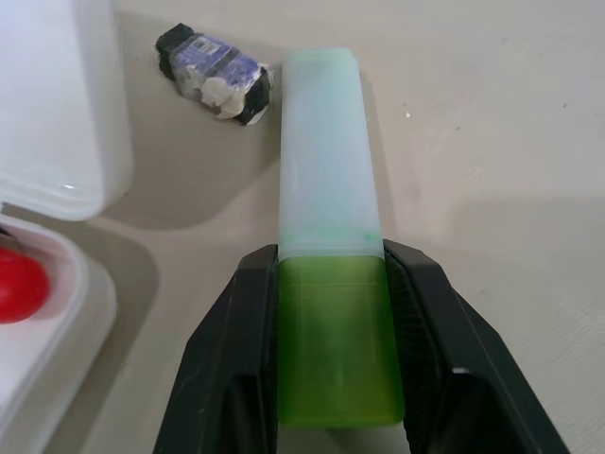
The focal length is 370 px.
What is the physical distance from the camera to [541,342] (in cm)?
9.7

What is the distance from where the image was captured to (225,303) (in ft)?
0.231

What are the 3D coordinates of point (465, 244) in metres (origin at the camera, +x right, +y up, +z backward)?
(0.050, -0.005, -0.110)

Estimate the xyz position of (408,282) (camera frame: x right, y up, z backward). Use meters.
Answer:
(0.022, -0.011, -0.074)

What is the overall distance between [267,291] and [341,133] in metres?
0.055

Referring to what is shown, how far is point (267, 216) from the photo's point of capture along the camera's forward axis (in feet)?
0.381

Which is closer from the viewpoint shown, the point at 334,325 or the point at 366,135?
the point at 334,325

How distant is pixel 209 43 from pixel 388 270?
10.2 cm

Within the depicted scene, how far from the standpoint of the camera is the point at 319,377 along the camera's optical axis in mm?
75

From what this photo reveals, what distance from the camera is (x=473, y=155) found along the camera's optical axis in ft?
0.415

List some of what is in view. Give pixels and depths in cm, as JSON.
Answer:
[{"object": "green highlighter", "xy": [329, 285], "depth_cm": 8.4}]

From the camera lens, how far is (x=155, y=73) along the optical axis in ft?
0.482

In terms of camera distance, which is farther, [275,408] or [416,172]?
[416,172]

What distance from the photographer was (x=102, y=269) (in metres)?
0.101

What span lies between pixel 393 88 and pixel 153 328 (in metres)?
0.118

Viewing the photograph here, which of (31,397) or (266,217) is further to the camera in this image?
(266,217)

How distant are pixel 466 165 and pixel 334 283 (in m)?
0.072

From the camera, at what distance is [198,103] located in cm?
14.0
